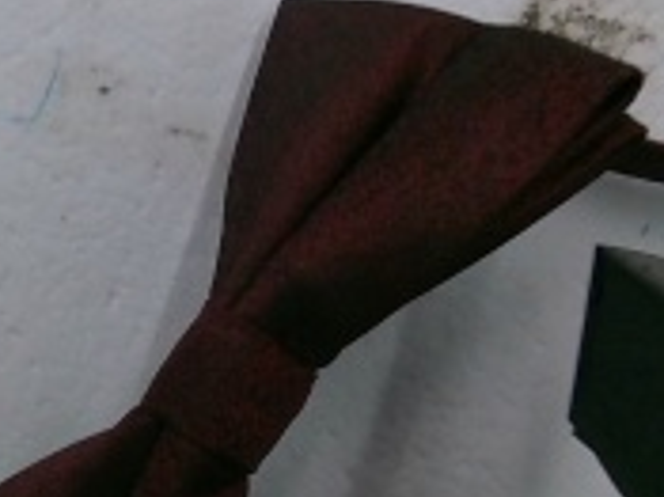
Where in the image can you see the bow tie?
(377, 176)

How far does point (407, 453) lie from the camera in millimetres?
132

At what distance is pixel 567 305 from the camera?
13.7 cm

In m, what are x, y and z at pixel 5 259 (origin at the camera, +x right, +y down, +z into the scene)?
(-0.054, 0.002, 0.129)

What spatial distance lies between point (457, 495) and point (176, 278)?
0.06 metres

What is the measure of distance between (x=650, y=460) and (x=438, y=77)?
0.05 meters

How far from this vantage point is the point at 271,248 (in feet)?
0.36

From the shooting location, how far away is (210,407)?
0.347ft

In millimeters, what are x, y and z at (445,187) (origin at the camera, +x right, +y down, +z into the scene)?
(13, -7, 104)

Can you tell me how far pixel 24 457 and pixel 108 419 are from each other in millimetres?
15

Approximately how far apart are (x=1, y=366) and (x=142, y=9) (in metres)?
0.06

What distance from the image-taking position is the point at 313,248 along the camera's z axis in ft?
0.35

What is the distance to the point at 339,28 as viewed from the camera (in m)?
0.10

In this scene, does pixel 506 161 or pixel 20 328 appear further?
pixel 20 328

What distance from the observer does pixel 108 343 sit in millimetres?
129

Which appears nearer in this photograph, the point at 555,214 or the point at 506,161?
the point at 506,161

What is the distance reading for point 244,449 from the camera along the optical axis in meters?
0.11
